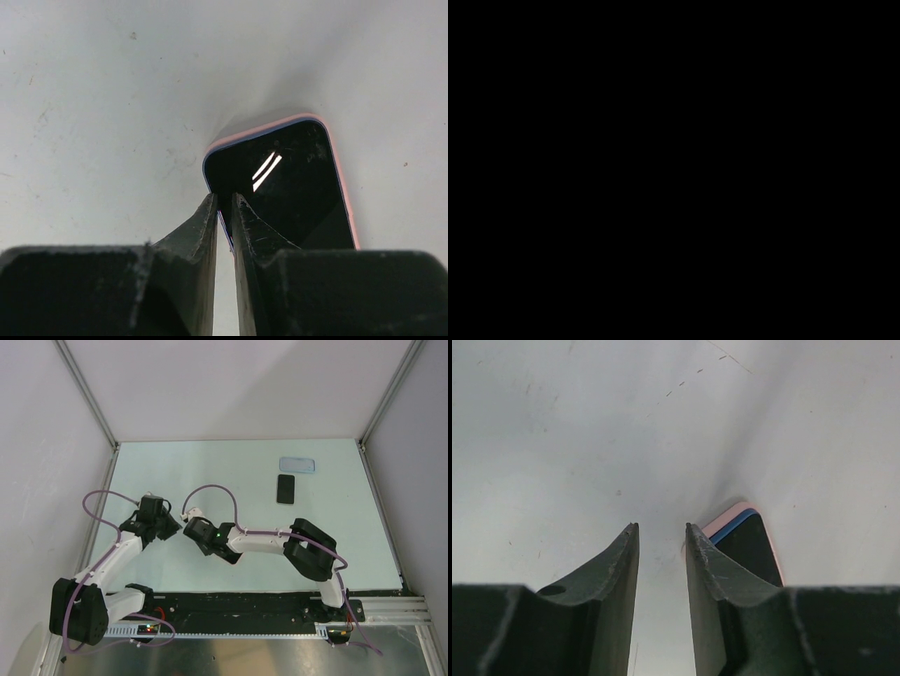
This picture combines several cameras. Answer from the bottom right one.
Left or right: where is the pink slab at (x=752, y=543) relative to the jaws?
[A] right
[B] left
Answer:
A
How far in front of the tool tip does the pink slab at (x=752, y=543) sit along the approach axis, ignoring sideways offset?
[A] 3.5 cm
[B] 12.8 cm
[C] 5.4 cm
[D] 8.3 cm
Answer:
C
